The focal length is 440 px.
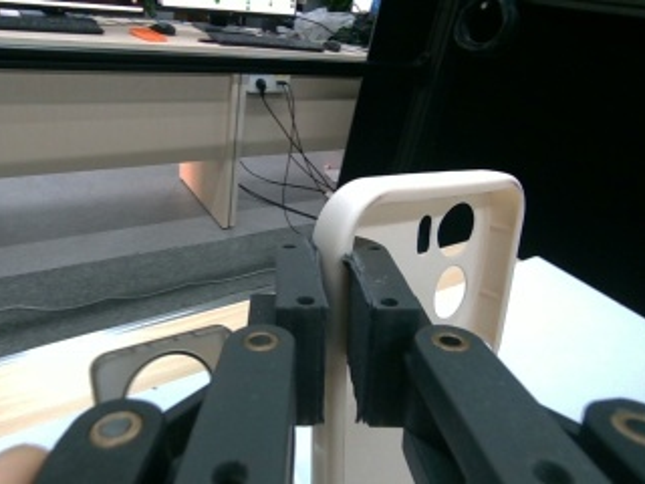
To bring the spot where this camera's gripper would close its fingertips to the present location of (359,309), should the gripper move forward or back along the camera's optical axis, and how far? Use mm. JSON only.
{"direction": "back", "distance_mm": 26}

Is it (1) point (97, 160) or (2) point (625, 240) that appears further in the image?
(1) point (97, 160)

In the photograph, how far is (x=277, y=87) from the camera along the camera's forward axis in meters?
1.621

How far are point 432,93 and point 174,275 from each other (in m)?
1.075

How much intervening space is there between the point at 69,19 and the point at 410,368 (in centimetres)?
170.2

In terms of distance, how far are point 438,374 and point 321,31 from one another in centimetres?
206.3

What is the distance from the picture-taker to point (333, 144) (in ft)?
6.441

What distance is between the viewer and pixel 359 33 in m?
1.897

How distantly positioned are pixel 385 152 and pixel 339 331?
153.1cm

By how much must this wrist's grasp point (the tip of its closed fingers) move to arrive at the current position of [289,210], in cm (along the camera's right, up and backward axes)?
(-16.6, 15.9, -201.1)

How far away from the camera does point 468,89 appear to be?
135.9 centimetres

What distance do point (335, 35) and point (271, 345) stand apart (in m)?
2.042

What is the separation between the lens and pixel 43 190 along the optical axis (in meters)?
1.929

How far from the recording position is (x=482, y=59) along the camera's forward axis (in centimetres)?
130.6

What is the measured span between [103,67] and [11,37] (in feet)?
0.788

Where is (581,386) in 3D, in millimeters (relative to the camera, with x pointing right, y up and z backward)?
(269, -150, -472)

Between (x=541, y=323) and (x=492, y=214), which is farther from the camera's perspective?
(x=541, y=323)

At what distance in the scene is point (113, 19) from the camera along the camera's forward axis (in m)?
1.563

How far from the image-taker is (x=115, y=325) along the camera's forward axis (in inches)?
51.72

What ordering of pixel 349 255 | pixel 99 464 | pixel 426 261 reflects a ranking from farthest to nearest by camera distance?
pixel 426 261 → pixel 349 255 → pixel 99 464

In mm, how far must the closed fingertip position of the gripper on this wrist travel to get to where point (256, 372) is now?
53

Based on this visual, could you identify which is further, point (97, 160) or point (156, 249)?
point (156, 249)

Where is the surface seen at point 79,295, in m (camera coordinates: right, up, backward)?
(-0.806, -0.178, -1.392)

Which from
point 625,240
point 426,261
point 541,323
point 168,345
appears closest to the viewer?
point 426,261

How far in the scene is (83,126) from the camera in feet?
4.511

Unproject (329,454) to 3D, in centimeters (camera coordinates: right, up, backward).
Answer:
(0.2, -5.5, -11.4)

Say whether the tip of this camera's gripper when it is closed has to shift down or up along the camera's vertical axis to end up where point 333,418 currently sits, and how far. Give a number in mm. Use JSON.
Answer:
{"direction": "down", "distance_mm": 37}
